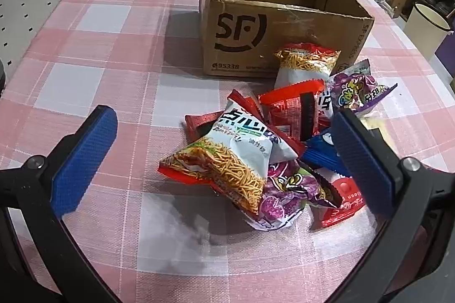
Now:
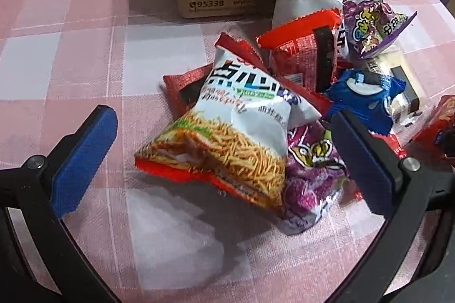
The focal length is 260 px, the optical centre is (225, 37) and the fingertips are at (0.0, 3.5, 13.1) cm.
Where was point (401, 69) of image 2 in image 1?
[379, 131]
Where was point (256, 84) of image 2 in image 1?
[250, 126]
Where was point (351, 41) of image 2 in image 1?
[336, 105]
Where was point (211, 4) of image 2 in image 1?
[229, 66]
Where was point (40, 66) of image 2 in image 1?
[84, 91]
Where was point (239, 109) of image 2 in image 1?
[236, 139]
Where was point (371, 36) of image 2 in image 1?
[353, 102]
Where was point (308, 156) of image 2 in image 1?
[284, 184]
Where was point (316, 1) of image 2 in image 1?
[308, 72]
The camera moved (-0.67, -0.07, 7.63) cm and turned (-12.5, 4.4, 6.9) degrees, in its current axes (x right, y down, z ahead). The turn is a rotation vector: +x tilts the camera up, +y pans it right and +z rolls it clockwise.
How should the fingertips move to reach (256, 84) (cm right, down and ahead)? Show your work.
Match in image 1: (250, 126)
Lens distortion: too large to triangulate
Depth by eye ≈ 14.4 cm
Right of the camera = (x − centre x) × depth ÷ focal length = (256 − 225) × 14.4 ÷ 260 = 1.7 cm
Down from the camera = (y − centre y) × depth ÷ focal length = (84 − 37) × 14.4 ÷ 260 = 2.6 cm
Offset = (right, down, depth) − fingertips = (1.7, 2.6, 14.4) − (0.0, 3.5, 13.1) = (1.7, -0.9, 1.3) cm
Between the fingers? maybe
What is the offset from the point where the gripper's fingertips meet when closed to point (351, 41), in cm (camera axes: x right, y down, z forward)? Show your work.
Match in image 1: (336, 105)
Lens distortion: noticeable, but triangulation still works here
With the camera's turn undone = (336, 105) rotated by (12.5, -4.4, -6.9) degrees = (314, 34)
Parallax in x = 314 − 351 = -37 px
Pixels from centre = 314 − 225 = 89 px
Depth = (focal length × move right − pixels from centre × move ahead) ÷ parallax = (260 × (-0.67) − 89 × 7.63) ÷ (-37) = (-174.2 − 679.07) ÷ (-37) = -853.27 ÷ (-37) = 23.1 cm
Right of the camera ≈ 12.3 cm
Down from the camera ≈ 0.5 cm
Offset = (right, down, depth) − fingertips = (12.3, 0.5, 23.1) − (0.0, 3.5, 13.1) = (12.3, -3.0, 10.0) cm
Between the fingers? no
